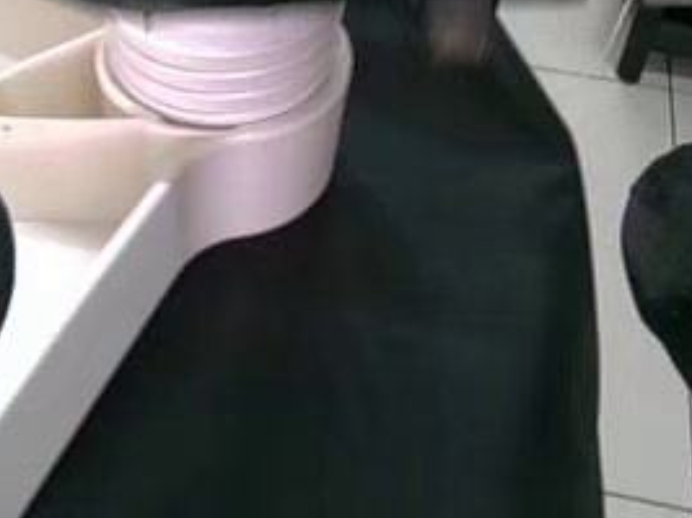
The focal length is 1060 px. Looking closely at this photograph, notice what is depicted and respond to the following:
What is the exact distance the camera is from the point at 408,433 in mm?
210

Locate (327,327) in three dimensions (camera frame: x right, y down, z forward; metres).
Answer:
(-0.004, 0.014, 0.223)

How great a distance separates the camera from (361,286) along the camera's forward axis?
0.23 metres

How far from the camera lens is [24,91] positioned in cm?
21.8

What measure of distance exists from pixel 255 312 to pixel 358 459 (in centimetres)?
3.9

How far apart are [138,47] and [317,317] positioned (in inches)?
2.64

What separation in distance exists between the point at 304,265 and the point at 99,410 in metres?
0.05

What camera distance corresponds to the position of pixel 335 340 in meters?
0.22

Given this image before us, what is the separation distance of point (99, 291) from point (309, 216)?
0.205ft

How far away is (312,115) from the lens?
0.721 feet

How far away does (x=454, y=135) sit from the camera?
260 millimetres

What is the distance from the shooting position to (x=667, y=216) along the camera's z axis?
0.10 meters

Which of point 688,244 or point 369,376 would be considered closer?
point 688,244

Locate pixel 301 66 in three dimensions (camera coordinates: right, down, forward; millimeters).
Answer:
(-9, -39, 210)

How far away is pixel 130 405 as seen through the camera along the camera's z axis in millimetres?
210

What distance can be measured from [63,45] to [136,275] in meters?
0.06

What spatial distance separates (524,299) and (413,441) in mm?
46

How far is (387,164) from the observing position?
9.93 inches

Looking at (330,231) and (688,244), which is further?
(330,231)

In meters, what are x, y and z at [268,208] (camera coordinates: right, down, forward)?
(-0.017, -0.011, 0.231)
